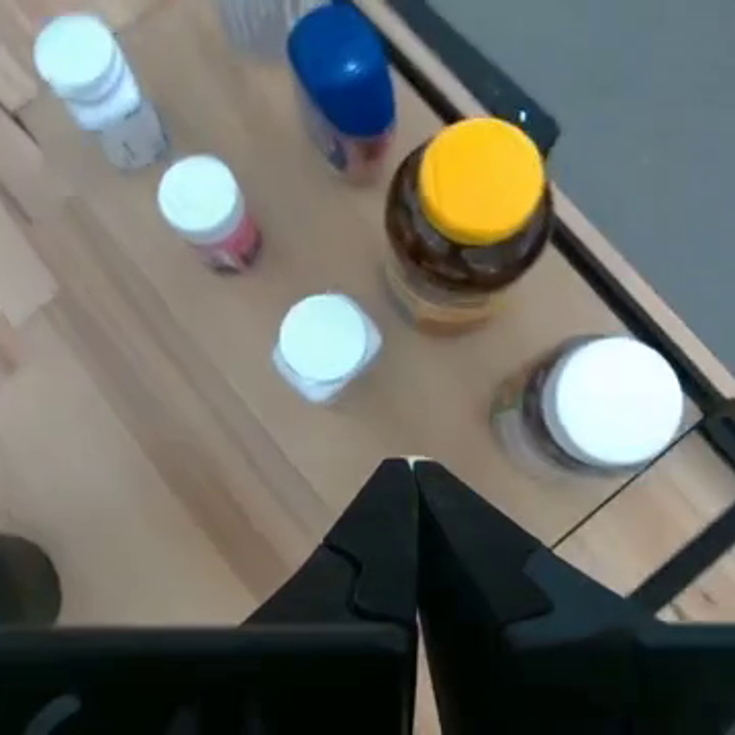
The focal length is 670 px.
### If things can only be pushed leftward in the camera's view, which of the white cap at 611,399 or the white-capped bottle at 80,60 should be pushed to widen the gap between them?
The white-capped bottle

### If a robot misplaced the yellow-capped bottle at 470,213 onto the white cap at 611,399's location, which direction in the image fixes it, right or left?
Left

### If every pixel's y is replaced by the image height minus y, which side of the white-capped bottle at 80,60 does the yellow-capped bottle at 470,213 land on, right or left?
Right

